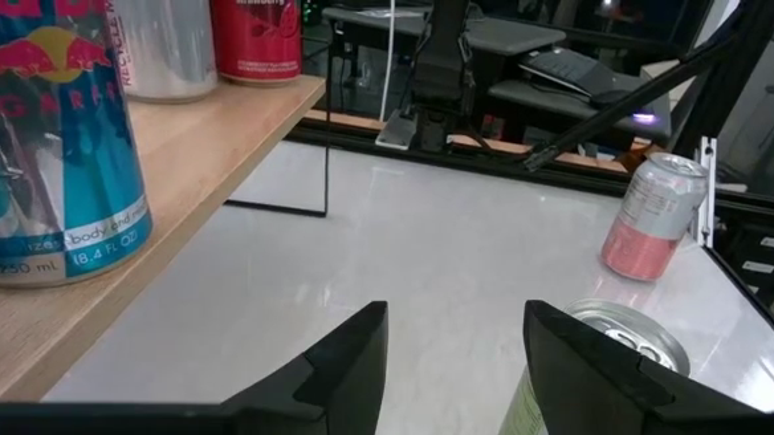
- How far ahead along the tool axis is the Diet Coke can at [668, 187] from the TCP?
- About 0.288 m, forward only.
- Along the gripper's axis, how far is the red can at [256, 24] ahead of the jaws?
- 0.239 m from the fingertips.
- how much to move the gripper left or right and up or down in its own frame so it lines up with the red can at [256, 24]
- Move 0.123 m left and 0.098 m up.
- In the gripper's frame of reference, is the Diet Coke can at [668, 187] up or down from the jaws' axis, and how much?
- Go 0.030 m down.
